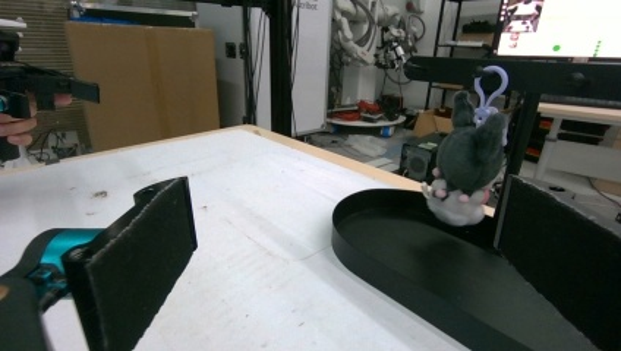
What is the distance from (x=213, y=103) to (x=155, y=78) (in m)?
0.367

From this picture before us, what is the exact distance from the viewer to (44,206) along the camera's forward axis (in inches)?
15.96

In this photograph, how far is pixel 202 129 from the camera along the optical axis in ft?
6.867

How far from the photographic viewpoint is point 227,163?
22.08 inches

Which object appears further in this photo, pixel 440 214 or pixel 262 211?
pixel 262 211

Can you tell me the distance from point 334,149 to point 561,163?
1.517m

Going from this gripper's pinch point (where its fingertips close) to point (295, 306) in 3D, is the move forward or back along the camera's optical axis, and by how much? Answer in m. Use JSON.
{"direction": "forward", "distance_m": 0.154}

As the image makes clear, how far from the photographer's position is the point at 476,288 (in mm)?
288

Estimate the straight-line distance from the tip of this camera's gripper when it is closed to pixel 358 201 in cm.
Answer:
29.2

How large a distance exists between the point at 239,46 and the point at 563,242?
239.7cm

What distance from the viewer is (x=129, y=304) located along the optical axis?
0.063 m

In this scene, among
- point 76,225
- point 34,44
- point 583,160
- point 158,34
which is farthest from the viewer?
point 34,44

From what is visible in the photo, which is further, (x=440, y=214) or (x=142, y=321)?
(x=440, y=214)

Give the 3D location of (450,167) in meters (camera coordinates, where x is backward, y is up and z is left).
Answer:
(-0.304, 0.007, -0.133)

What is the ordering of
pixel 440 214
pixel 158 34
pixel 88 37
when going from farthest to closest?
pixel 158 34, pixel 88 37, pixel 440 214

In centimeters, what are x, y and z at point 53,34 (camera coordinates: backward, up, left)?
(-217.9, 97.1, 177.4)

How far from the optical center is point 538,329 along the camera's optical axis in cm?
24.8

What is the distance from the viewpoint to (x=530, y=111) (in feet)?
0.902

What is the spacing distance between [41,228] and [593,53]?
181.3 cm

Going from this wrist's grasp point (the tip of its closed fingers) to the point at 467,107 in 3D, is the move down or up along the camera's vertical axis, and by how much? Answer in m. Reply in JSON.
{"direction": "up", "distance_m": 0.071}

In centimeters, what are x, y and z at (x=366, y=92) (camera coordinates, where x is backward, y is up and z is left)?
(-323.1, 83.4, -56.8)

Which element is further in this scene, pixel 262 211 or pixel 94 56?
pixel 94 56

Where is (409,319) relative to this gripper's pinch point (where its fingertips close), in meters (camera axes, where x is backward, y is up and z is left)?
(-0.144, -0.111, -0.071)

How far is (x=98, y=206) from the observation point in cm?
40.8

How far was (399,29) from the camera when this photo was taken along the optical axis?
3.069 meters

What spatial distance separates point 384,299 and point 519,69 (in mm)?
226

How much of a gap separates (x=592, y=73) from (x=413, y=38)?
334.5 cm
